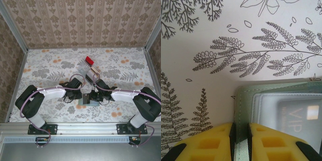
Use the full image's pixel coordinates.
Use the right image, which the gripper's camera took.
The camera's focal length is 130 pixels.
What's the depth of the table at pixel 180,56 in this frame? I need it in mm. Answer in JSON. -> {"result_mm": 72}
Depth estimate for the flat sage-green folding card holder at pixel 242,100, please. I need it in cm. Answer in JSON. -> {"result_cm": 8.9}
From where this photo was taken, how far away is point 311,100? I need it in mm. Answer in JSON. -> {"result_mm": 108}
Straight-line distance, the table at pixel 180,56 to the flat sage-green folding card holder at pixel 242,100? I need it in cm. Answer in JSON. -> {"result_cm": 4.7}
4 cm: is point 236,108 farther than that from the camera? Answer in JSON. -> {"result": true}
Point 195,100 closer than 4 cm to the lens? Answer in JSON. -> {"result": false}
